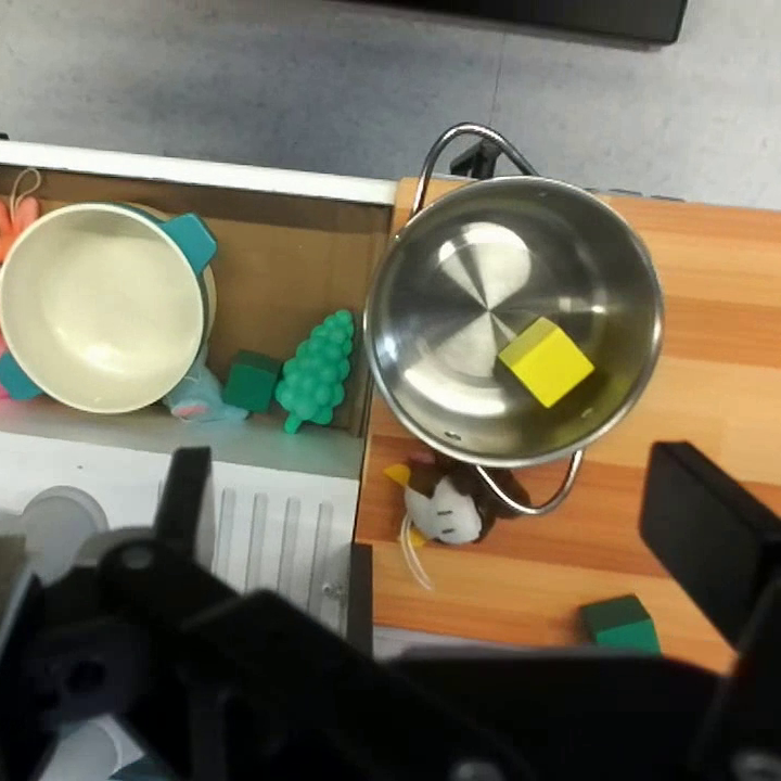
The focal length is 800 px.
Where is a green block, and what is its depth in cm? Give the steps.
Pixel: (254, 372)
Endpoints: (243, 408), (260, 353)
Apparent size = √((260 − 243)² + (408 − 353)²) = 58 px
Actual size ≈ 3.7 cm
Depth = focal length × actual size ÷ apparent size = 800 × 3.7 ÷ 58 = 51.0 cm
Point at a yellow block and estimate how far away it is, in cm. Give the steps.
Pixel: (543, 356)
Endpoints: (521, 333), (571, 389)
Apparent size = √((571 − 521)² + (389 − 333)²) = 75 px
Actual size ≈ 3.7 cm
Depth = focal length × actual size ÷ apparent size = 800 × 3.7 ÷ 75 = 39.5 cm
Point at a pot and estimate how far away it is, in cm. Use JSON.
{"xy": [519, 251], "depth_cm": 41.2}
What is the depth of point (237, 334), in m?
0.53
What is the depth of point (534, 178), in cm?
36.2
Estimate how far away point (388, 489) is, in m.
0.45
